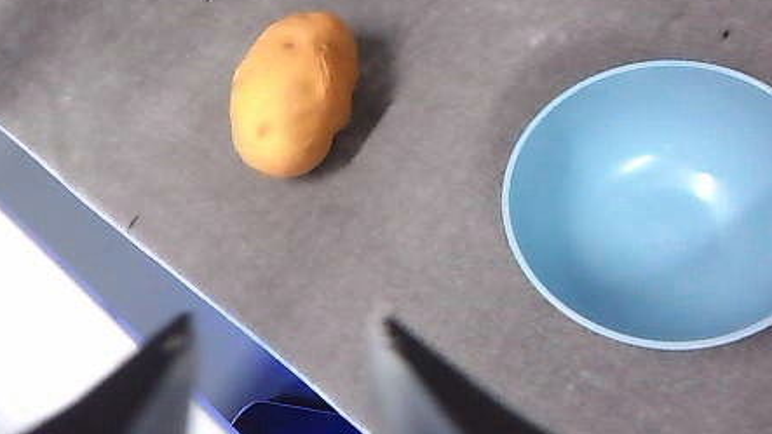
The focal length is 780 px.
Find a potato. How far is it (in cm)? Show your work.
Position in the image: (295, 93)
Endpoints: (275, 175), (309, 11)
Size in the image = √((309 − 275)² + (175 − 11)²) = 167 px
True size ≈ 8.9 cm
Distance = focal length × true size ÷ size in the image = 780 × 8.9 ÷ 167 = 41.6 cm
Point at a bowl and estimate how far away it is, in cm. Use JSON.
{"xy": [666, 201], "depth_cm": 36.1}
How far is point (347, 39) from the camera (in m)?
0.422
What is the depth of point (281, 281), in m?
0.421
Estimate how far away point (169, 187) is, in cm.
47.2
